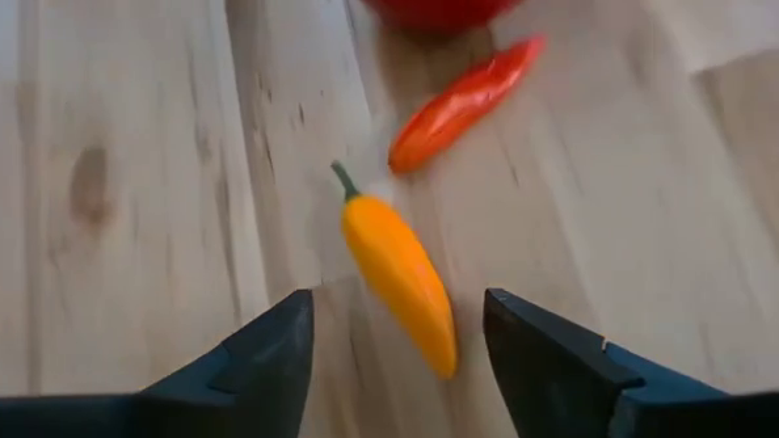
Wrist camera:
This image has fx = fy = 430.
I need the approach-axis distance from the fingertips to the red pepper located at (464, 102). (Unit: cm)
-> 2.9 cm
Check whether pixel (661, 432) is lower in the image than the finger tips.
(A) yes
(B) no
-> A
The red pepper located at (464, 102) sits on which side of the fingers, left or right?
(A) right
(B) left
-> A
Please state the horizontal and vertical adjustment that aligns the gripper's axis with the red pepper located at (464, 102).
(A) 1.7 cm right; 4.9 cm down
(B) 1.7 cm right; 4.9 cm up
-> B
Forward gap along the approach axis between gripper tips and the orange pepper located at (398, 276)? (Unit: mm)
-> 5 mm
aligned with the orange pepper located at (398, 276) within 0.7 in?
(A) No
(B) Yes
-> B
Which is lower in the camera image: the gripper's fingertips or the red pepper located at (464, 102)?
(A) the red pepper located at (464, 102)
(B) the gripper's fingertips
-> B
